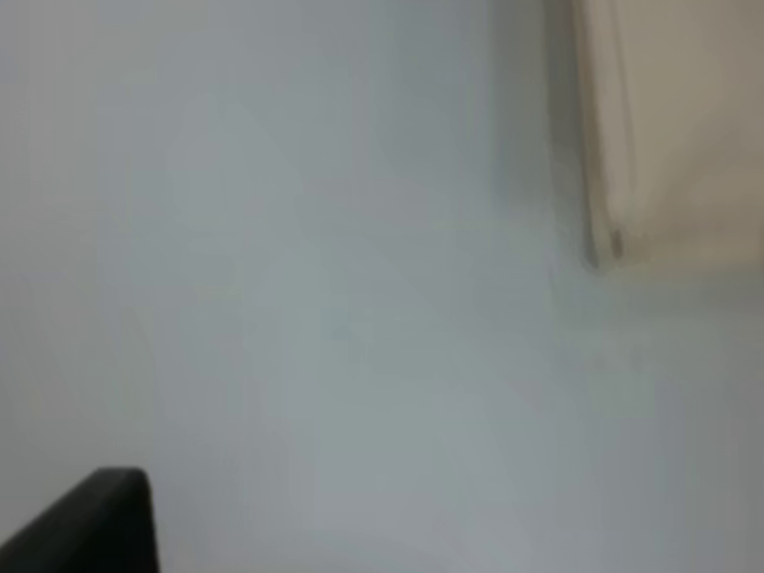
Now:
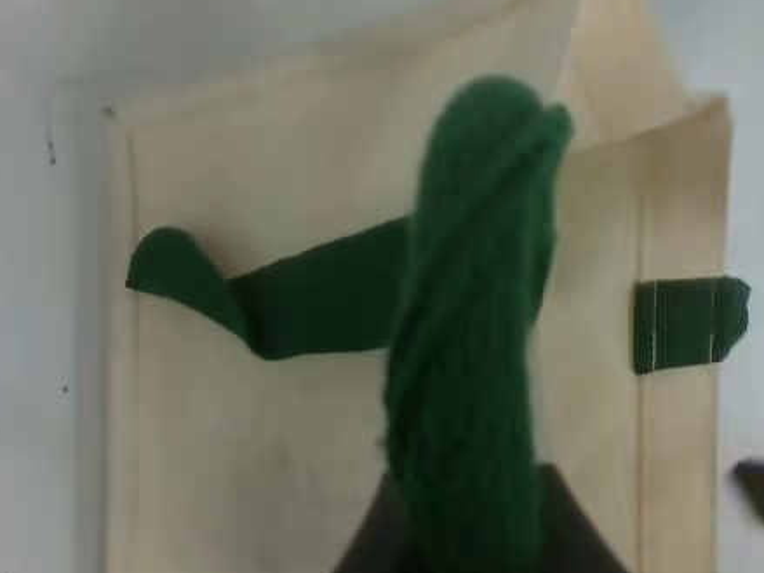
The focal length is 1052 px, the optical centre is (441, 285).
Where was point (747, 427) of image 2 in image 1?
out of view
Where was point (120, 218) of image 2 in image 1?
out of view
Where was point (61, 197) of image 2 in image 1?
out of view
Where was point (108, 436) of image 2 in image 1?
out of view
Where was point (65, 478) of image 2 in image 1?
out of view
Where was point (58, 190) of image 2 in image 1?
out of view
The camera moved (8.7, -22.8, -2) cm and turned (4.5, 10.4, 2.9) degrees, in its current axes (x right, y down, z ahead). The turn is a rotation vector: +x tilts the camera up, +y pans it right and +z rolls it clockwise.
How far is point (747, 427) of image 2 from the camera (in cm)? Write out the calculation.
Match in image 1: out of view, so can't triangulate
Estimated depth ~ 47.0 cm
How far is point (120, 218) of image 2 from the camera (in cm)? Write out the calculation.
Match in image 1: out of view, so can't triangulate
Estimated depth ~ 46.0 cm
